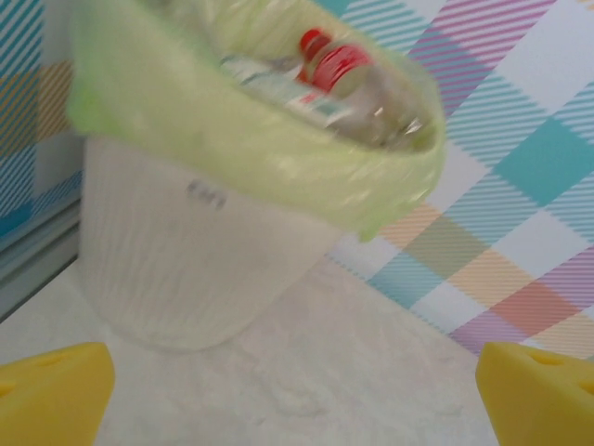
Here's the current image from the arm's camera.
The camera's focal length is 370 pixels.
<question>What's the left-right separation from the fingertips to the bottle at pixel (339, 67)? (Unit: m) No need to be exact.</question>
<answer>right 0.04</answer>
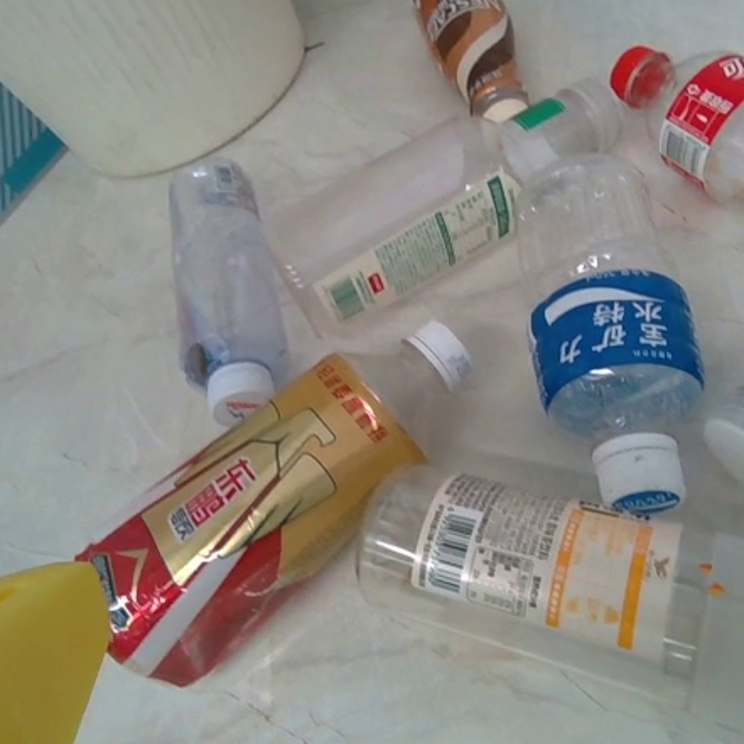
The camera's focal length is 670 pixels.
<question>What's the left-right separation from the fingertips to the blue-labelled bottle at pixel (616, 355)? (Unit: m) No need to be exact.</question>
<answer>right 0.07</answer>
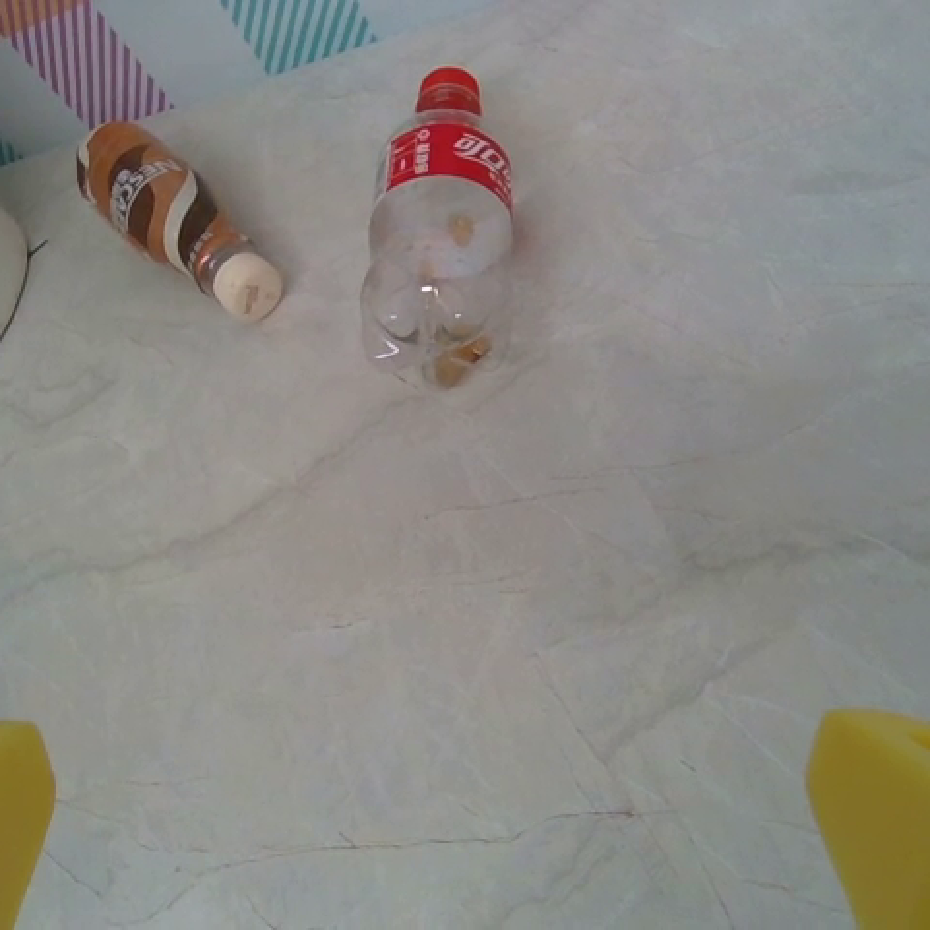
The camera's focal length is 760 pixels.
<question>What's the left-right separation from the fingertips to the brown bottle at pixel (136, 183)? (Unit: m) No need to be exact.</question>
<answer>left 0.15</answer>
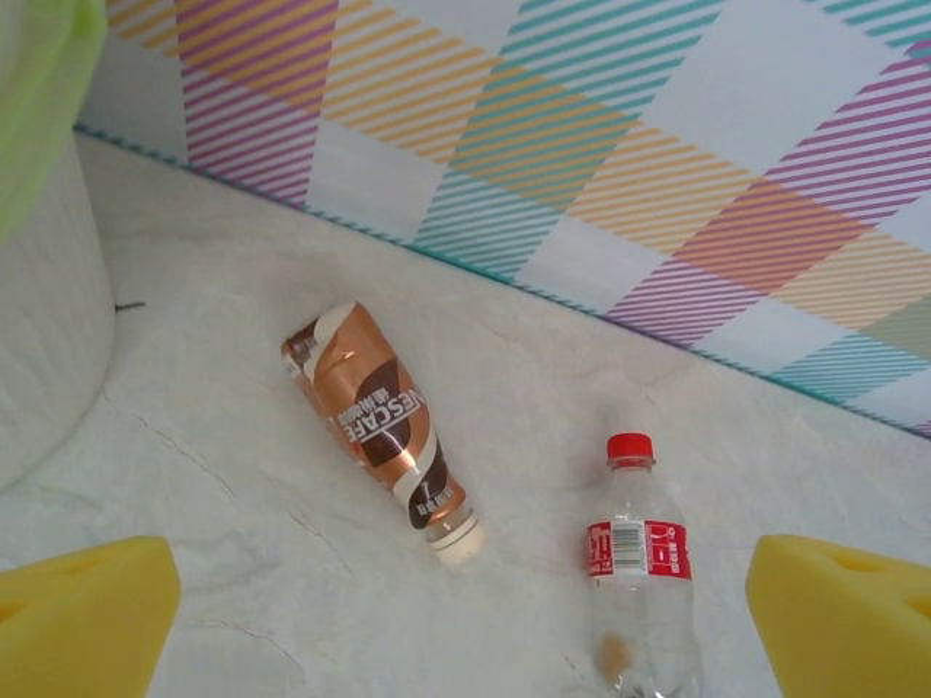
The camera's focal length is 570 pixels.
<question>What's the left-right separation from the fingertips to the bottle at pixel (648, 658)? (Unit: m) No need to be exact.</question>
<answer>right 0.11</answer>
